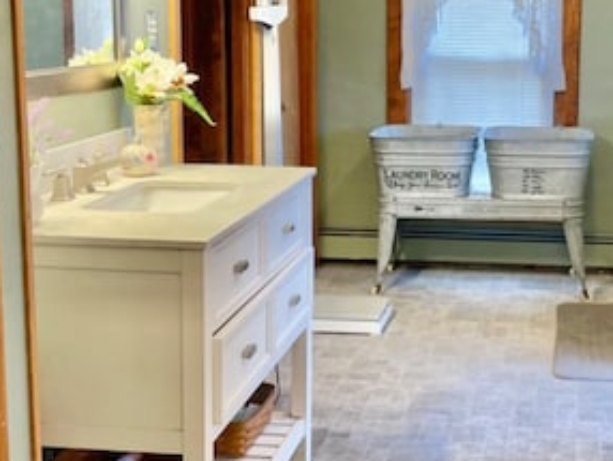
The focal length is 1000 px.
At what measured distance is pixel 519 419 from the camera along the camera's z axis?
3374mm

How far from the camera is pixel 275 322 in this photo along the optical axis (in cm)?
268

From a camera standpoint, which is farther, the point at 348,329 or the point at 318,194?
the point at 318,194

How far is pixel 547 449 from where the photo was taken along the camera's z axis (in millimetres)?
3144

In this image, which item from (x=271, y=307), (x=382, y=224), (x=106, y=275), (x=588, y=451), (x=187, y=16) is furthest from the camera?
(x=382, y=224)

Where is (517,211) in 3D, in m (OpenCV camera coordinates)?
(1.00, -0.09, 4.65)

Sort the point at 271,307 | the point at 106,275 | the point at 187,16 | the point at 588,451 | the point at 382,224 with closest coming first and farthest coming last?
1. the point at 106,275
2. the point at 271,307
3. the point at 588,451
4. the point at 187,16
5. the point at 382,224

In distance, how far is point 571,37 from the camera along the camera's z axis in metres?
4.90

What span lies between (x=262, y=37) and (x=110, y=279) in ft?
6.91

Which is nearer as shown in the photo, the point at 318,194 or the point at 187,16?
the point at 187,16

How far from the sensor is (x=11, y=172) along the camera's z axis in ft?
5.41

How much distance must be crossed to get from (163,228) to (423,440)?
140cm

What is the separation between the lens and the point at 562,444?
317cm

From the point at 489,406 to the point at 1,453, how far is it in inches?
86.1

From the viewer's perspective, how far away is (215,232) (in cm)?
219

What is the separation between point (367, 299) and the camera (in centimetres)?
462

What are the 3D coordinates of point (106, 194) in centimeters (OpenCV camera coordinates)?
(-51, -10, 268)

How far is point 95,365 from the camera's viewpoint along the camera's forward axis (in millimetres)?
2270

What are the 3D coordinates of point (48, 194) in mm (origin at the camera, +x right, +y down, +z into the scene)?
(-612, -92, 2513)

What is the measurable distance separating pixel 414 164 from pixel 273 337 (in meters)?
2.23

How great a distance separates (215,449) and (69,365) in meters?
0.65

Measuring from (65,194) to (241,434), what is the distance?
0.79 metres

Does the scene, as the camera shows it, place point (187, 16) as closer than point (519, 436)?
No
